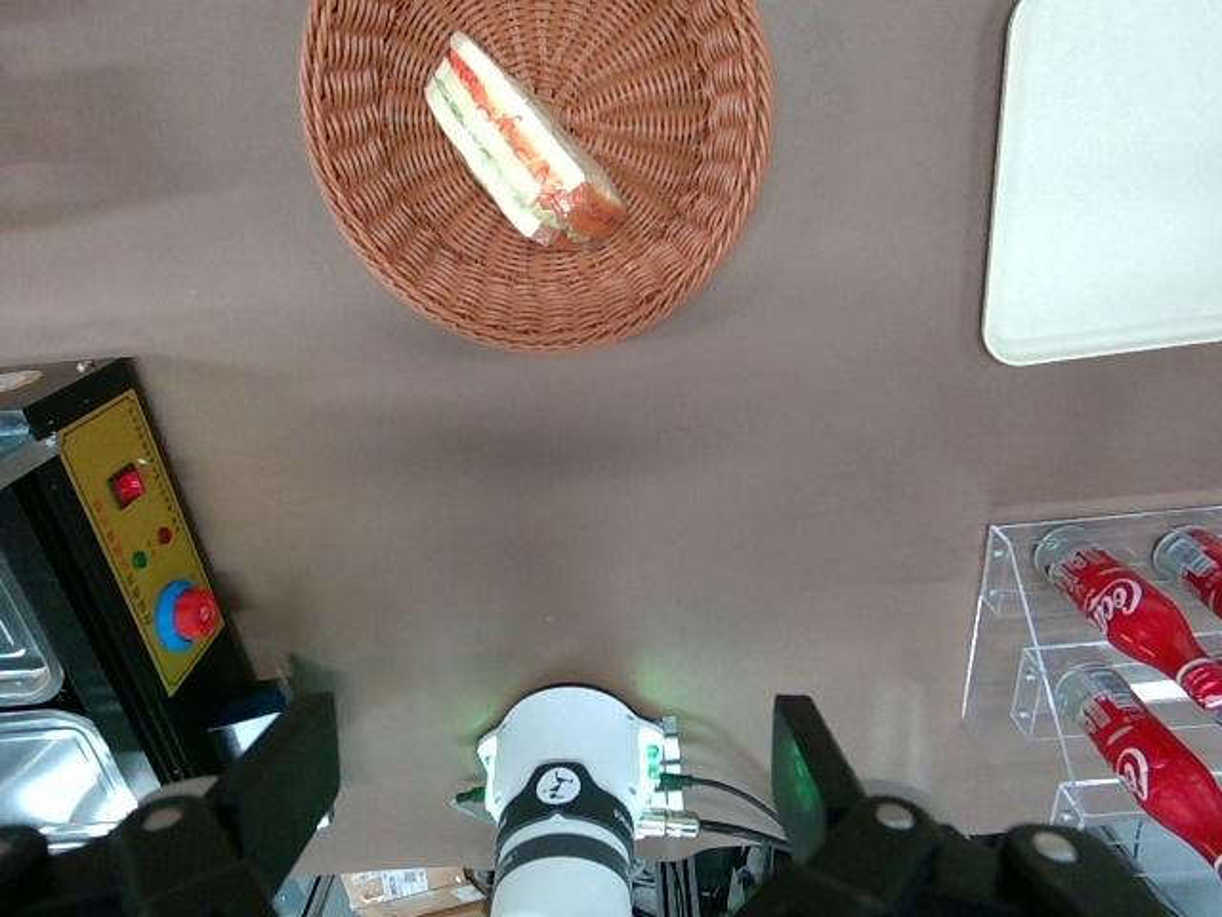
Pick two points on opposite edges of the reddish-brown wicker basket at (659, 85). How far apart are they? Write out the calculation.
True size ≈ 28.4 cm
Opposite edges: (317, 174), (760, 174)
Size in pixels = 760 - 317 = 443 px
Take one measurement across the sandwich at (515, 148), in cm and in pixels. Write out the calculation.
True size ≈ 5.6 cm
Opposite edges: (479, 183), (551, 116)
Size in pixels = sqrt((551 - 479)^2 + (183 - 116)^2) = 98 px
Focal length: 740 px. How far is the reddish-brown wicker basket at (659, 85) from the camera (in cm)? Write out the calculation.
Distance = focal length * true size / size in pixels = 740 * 28.4 / 443 = 47.4 cm
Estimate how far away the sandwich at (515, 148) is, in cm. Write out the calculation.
Distance = focal length * true size / size in pixels = 740 * 5.6 / 98 = 42.3 cm
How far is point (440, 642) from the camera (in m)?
0.707
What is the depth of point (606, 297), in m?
0.532
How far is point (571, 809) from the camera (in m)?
0.602
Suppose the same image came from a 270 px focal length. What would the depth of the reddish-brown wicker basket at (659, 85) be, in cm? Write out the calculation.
Distance = focal length * true size / size in pixels = 270 * 28.4 / 443 = 17.3 cm
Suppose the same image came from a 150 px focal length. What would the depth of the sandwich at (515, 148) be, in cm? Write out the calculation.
Distance = focal length * true size / size in pixels = 150 * 5.6 / 98 = 8.6 cm
